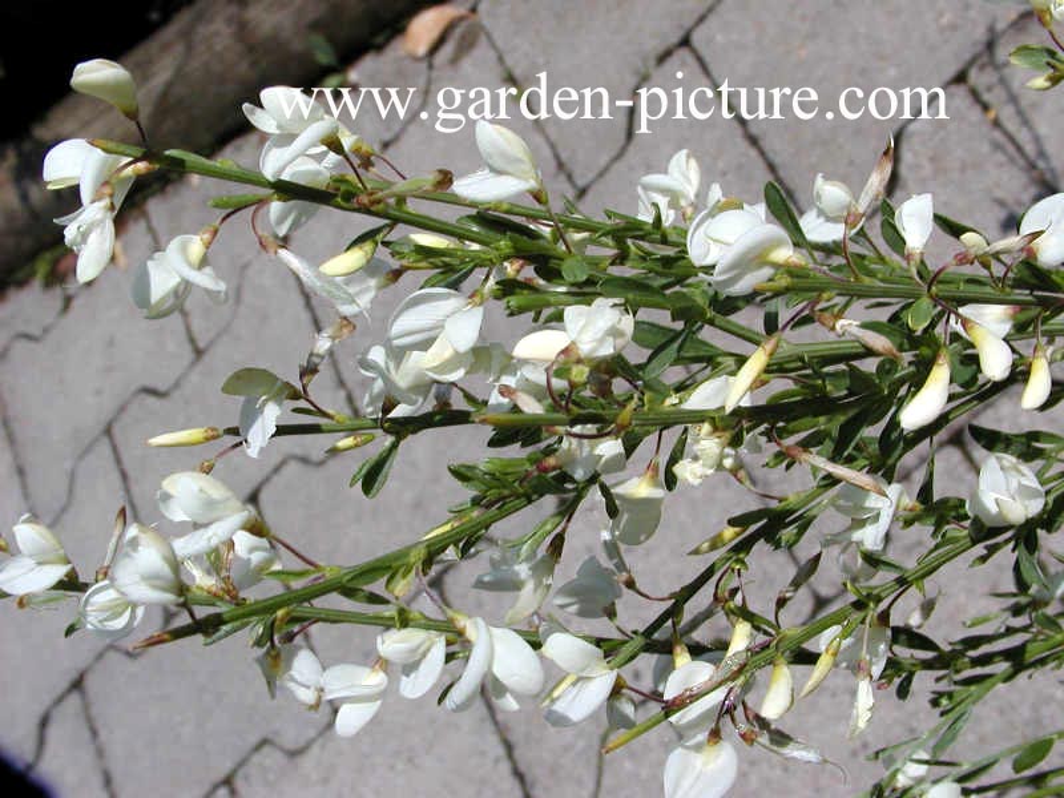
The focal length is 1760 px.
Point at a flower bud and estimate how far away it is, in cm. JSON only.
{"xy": [929, 397], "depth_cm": 31.5}
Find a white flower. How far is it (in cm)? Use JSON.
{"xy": [93, 201], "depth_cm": 31.4}
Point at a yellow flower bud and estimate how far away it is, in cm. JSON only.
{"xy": [750, 373], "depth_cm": 30.7}
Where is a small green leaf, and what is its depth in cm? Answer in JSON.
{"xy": [784, 213], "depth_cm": 34.1}
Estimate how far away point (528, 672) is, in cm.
31.8
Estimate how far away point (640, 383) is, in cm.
33.0
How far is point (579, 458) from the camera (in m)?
0.324
